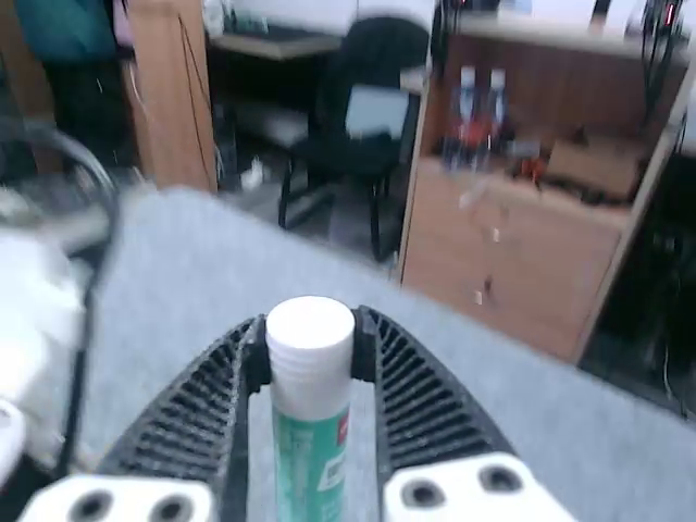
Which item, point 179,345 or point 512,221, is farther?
point 512,221

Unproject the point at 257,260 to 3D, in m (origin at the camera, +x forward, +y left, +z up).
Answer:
(0.654, 0.132, 0.002)

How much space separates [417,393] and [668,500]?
406 mm

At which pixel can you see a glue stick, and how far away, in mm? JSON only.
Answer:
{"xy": [310, 375], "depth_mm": 117}

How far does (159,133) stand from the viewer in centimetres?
194.3

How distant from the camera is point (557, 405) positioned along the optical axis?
46.0 cm

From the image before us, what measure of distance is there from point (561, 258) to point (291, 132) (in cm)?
170.3

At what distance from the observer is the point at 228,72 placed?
7.980ft

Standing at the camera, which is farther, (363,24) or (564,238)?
(363,24)

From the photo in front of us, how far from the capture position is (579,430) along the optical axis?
1.440 feet

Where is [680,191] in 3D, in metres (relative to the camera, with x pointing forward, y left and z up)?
(1.207, -0.795, 0.171)

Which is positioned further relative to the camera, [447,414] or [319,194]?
[319,194]

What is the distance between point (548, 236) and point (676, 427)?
782mm

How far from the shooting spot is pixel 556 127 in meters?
1.223

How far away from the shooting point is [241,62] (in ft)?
7.907

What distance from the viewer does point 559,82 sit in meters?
1.171

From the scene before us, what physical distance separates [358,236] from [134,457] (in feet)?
6.724

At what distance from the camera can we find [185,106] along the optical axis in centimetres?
195.6
